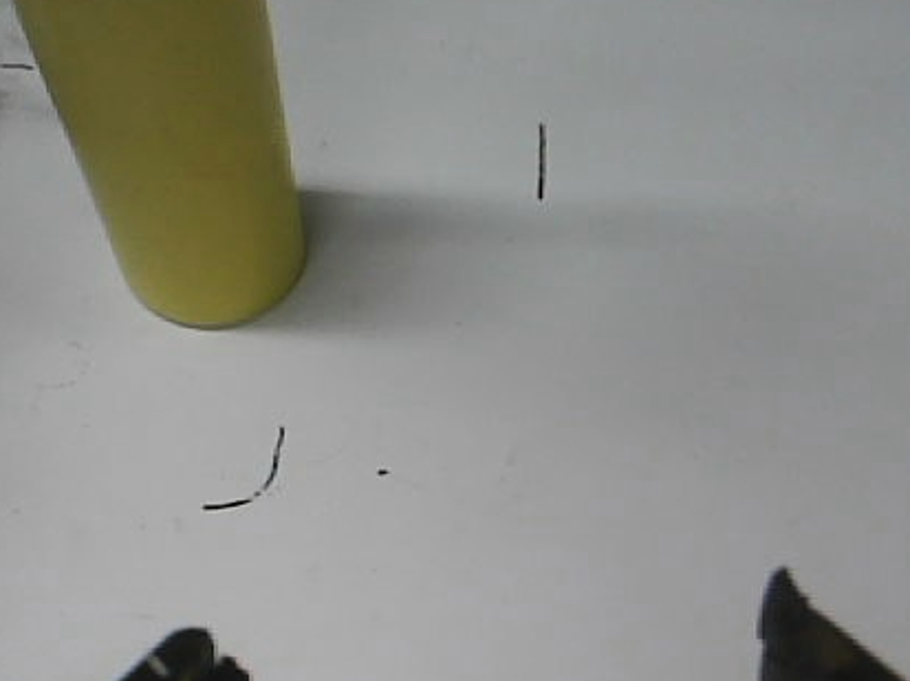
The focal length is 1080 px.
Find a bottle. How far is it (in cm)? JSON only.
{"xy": [157, 84], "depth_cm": 27.4}
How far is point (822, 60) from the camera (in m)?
0.451
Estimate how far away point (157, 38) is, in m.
0.262
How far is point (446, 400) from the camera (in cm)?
36.2
